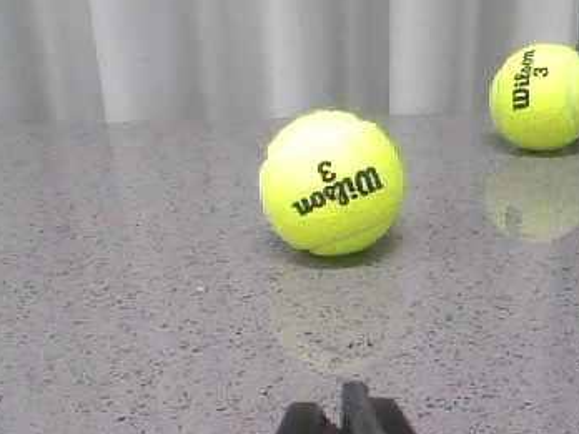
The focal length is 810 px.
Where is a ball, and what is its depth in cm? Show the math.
Position in the image: (330, 177)
Endpoints: (331, 110), (331, 255)
Apparent span = 255 - 110 = 145 px
Physical span ≈ 6.6 cm
Distance from the camera = focal length × physical span / apparent span = 810 × 6.6 / 145 = 36.9 cm
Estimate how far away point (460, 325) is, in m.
0.326
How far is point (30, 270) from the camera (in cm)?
39.5
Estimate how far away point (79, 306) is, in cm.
35.6
